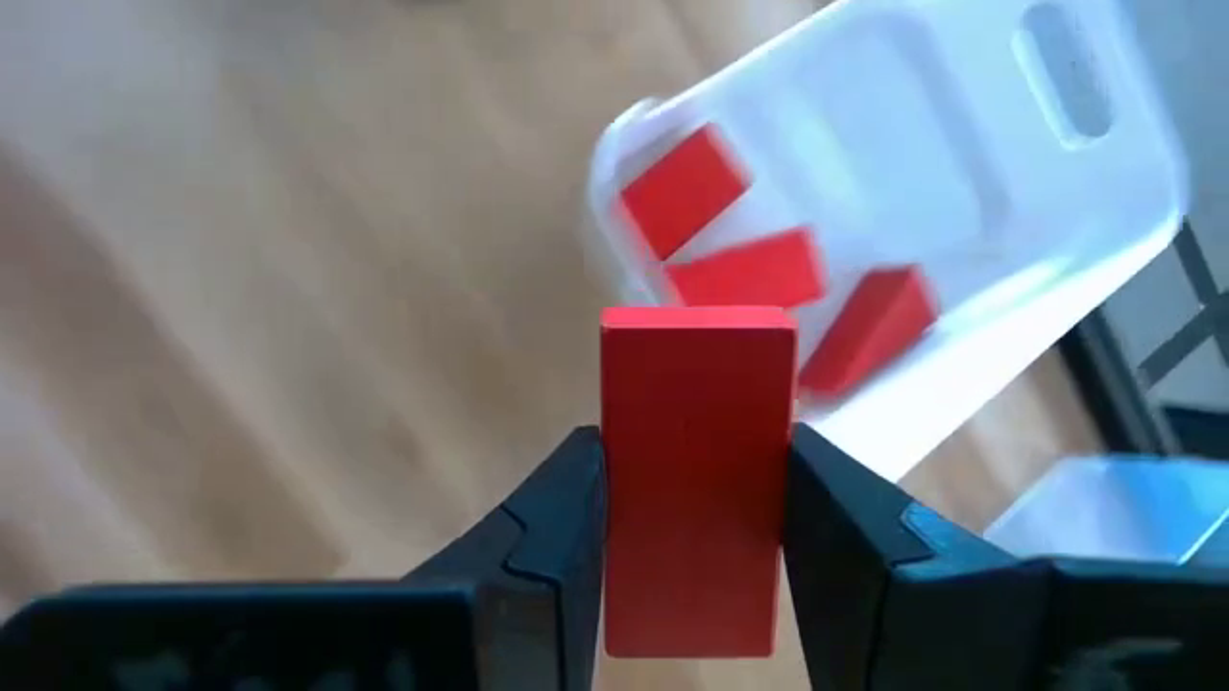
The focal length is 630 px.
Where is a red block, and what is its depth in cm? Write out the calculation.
Position in the image: (684, 190)
Opposite edges: (658, 160), (709, 222)
Size in the image = √((709 - 658)² + (222 - 160)²) = 80 px
Real size ≈ 3.1 cm
Depth = focal length · real size / size in the image = 630 · 3.1 / 80 = 24.4 cm
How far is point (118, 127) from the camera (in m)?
0.205
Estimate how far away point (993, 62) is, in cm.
27.2
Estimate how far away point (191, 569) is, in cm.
21.5
